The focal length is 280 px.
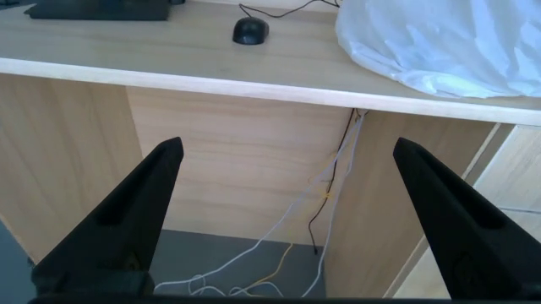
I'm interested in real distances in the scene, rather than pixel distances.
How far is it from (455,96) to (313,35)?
0.273 meters

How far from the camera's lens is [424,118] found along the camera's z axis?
1.559 feet

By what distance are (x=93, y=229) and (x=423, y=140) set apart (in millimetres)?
515

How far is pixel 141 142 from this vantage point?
0.931 m

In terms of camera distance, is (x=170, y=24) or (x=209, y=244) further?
(x=209, y=244)

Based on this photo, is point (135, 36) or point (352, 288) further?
point (352, 288)

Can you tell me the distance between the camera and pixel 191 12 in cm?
56.4

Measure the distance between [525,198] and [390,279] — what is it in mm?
284

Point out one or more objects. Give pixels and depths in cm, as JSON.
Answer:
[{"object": "bag", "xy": [439, 42], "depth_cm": 28.2}]

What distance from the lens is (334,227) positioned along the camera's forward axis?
39.73 inches

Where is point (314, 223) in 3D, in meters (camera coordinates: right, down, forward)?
(0.187, 0.246, 1.073)

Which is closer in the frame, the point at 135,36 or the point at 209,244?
the point at 135,36

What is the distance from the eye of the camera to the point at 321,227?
1.079m

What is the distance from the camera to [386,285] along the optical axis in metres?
0.567

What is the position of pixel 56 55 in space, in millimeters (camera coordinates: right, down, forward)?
(-244, -124, 318)

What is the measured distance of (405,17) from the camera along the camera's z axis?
0.303 metres

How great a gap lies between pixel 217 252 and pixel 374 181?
2.378ft

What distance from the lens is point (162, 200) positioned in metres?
0.106
